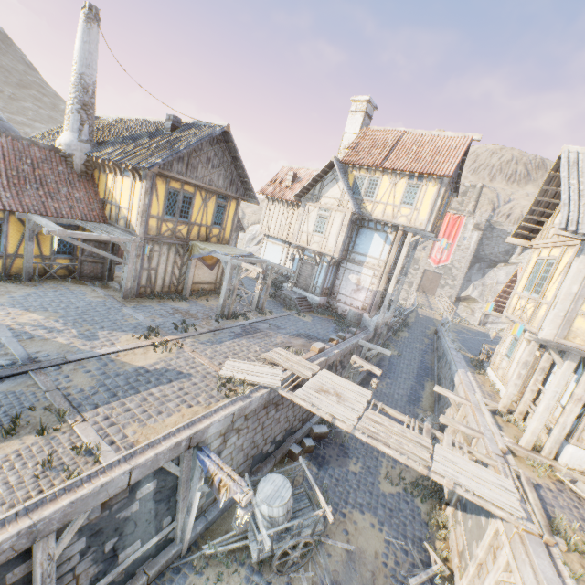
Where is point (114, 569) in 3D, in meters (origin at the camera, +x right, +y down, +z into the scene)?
(-3.63, 5.66, 5.96)

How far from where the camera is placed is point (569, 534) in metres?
7.01

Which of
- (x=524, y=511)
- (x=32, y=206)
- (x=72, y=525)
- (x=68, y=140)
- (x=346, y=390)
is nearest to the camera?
(x=72, y=525)

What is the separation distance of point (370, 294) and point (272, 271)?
7157mm

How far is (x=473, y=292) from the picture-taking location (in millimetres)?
46781

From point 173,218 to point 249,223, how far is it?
212 feet

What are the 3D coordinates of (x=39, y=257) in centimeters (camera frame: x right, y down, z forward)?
(-1119, -156, 1295)

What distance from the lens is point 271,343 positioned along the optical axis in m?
13.2

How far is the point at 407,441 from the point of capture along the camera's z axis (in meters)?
8.32

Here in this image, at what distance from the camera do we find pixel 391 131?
19.4 m

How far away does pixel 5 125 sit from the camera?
1812 centimetres

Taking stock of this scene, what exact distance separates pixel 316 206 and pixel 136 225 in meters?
11.5

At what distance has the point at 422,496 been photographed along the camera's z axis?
36.4ft

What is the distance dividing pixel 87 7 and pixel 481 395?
2504 centimetres

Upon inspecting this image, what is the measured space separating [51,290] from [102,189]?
552 cm

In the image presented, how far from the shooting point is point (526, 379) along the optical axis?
1359cm

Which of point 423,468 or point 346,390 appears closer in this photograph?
point 423,468

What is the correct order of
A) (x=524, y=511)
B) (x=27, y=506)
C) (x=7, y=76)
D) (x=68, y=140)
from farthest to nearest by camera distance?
(x=7, y=76) > (x=68, y=140) > (x=524, y=511) > (x=27, y=506)

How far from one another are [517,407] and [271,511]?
36.2 ft

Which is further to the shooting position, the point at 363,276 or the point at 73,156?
the point at 363,276

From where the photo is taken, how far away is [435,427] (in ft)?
49.6

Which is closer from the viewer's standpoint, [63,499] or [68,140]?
[63,499]

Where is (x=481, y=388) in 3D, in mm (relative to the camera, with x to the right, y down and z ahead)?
(9488, 4801, 14703)
